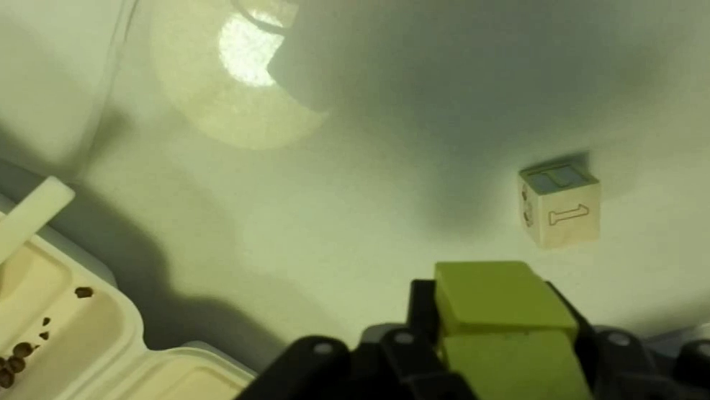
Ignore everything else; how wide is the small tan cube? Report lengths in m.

0.036 m.

